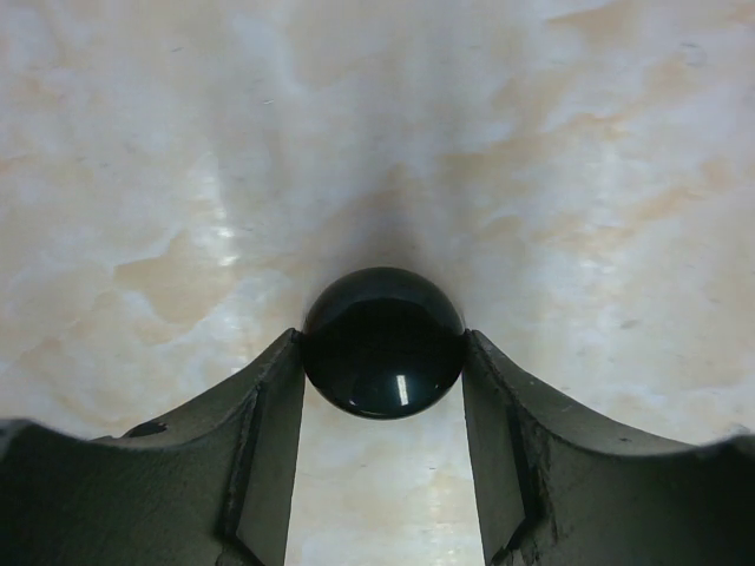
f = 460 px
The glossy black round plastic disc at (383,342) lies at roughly 5 in from the camera.
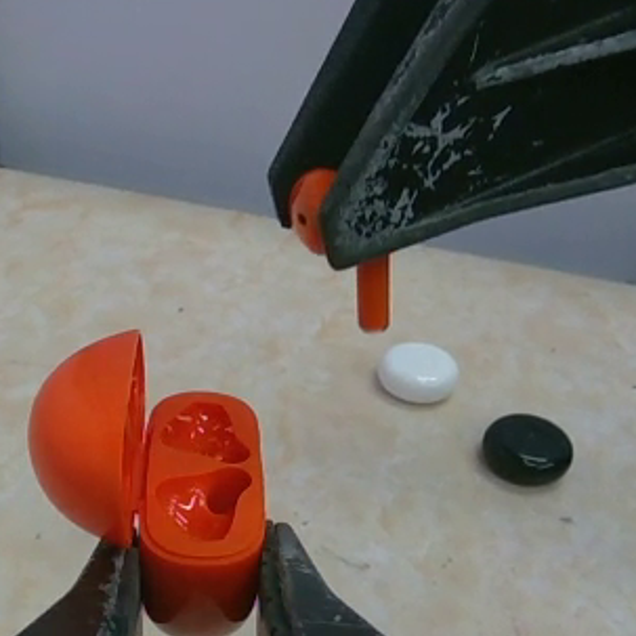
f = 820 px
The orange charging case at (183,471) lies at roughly 5 in from the camera.
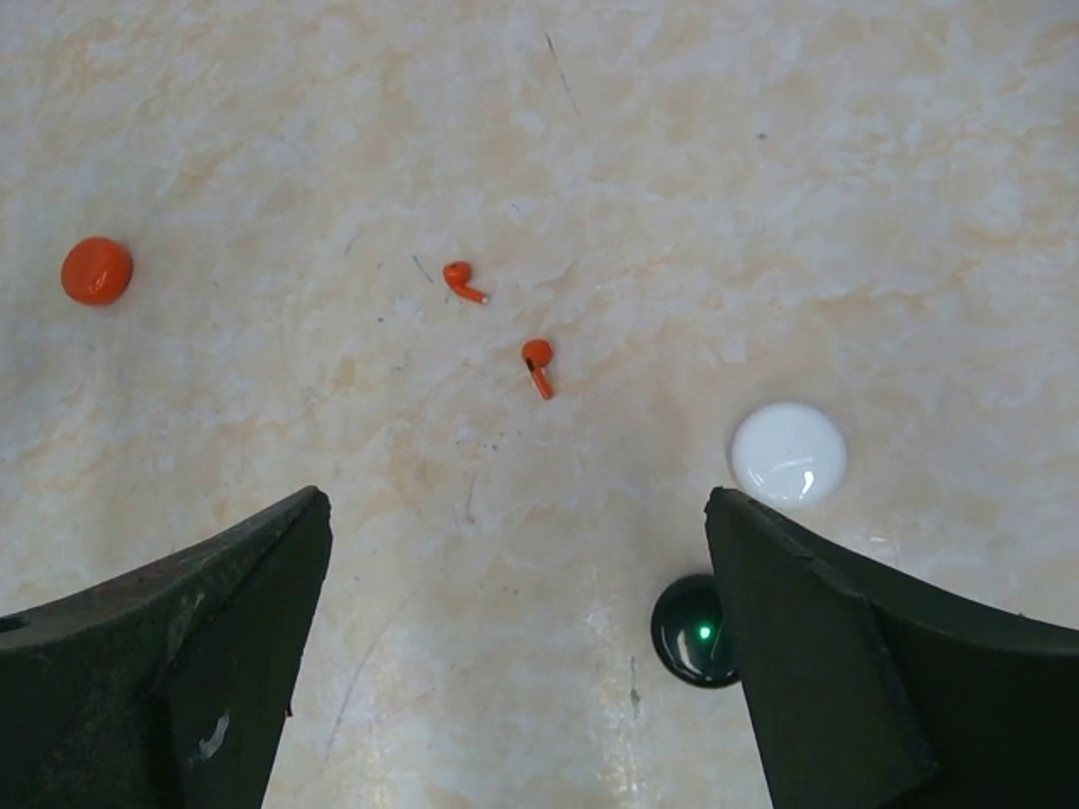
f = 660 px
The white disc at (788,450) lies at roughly 12 in from the camera.
